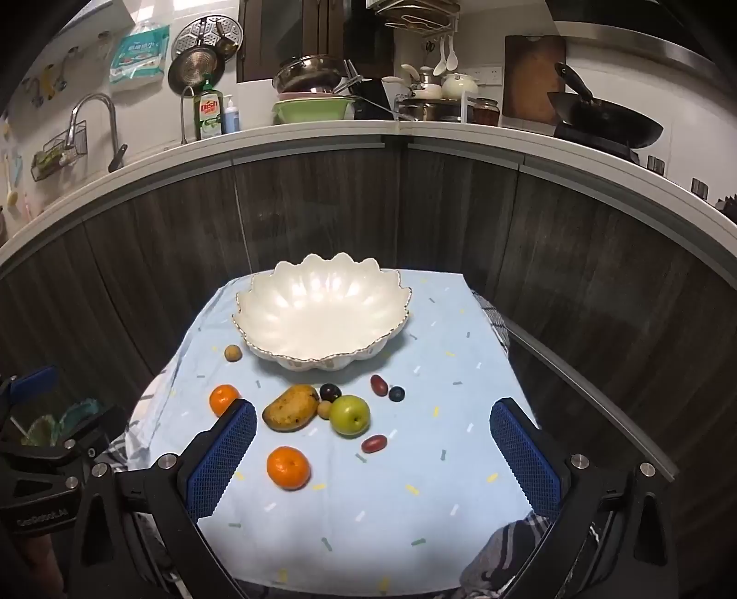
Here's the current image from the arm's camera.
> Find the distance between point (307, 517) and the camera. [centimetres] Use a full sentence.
The estimated depth of point (307, 517) from the camera is 23.2 cm.
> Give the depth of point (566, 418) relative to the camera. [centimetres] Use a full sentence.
From the lens, point (566, 418) is about 47.5 cm away.
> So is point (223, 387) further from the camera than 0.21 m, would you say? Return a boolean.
true
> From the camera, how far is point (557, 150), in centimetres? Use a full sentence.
Measured from the camera, point (557, 150) is 32.1 cm away.
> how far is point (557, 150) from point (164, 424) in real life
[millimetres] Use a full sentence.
The segment joining point (164, 424) and point (557, 150) has a length of 719 mm.
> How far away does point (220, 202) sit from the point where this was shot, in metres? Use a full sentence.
The distance between the lens and point (220, 202) is 0.541 m.
